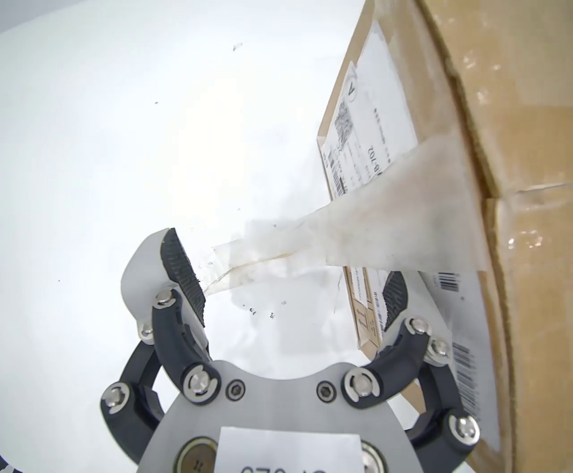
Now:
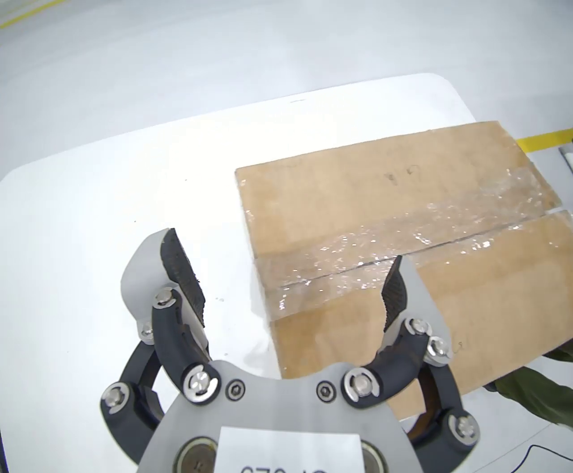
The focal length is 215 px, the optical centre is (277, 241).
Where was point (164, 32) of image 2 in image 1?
out of view
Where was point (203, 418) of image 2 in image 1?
on the gripper
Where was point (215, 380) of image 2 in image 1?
on the gripper
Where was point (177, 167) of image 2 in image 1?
[222, 29]
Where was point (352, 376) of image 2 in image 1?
on the gripper
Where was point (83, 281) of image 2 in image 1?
[81, 184]
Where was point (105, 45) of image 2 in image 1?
out of view
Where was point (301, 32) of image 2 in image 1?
out of view
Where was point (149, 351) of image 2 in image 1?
on the gripper
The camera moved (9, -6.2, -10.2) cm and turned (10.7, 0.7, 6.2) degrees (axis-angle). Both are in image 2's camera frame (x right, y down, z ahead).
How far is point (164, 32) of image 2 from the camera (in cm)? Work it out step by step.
Match in image 1: out of view, so can't triangulate
Estimated depth ≈ 129.2 cm
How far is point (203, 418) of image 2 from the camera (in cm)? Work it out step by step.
Match in image 1: it moves with the camera, so can't triangulate
Estimated depth ≈ 5.4 cm
